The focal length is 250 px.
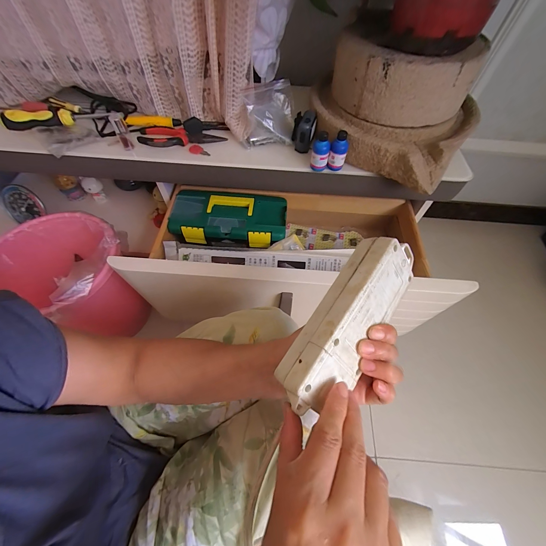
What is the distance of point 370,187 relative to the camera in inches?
18.42

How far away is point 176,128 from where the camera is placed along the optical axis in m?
0.47

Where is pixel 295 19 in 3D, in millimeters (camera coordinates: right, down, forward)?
(40, -452, 444)

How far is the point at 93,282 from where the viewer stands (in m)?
0.47

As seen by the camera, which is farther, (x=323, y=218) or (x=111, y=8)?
(x=323, y=218)

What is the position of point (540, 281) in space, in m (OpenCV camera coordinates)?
(0.969, 0.032, 0.901)

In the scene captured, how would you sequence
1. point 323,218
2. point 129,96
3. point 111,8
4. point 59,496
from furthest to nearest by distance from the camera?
point 323,218 → point 129,96 → point 111,8 → point 59,496

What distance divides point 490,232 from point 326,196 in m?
0.86

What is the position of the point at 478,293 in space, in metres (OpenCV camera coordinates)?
(0.858, 0.085, 1.041)

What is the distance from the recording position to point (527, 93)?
62.7 centimetres

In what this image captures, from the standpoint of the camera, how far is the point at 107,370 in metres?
0.27

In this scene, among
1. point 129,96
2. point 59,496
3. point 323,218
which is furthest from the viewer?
point 323,218

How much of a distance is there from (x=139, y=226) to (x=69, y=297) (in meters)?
0.44

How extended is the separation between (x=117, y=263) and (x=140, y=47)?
1.155 ft

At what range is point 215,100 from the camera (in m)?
0.46

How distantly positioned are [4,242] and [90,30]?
44.4 cm

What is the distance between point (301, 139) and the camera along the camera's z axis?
17.60 inches

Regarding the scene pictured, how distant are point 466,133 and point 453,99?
0.06 m

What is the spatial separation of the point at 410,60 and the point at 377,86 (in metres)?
0.05

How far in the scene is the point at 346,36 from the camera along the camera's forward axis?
1.309 ft

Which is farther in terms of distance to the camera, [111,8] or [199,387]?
[111,8]

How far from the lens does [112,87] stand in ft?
1.52
